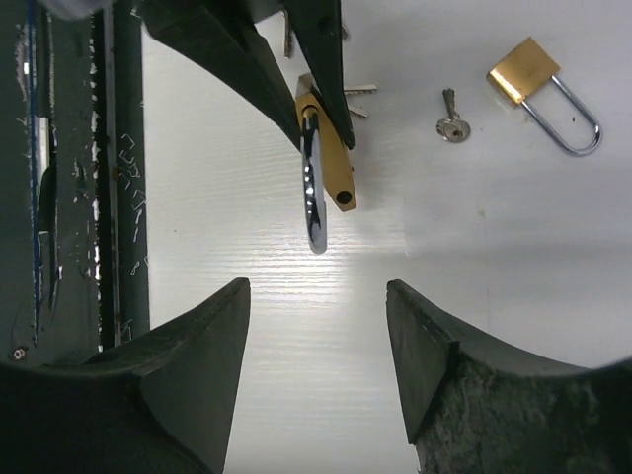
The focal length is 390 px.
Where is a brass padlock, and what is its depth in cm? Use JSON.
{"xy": [527, 68], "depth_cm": 21.5}
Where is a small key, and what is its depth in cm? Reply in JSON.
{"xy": [455, 130], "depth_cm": 23.3}
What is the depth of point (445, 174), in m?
0.238
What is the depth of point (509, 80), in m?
0.218
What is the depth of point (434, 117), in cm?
23.9
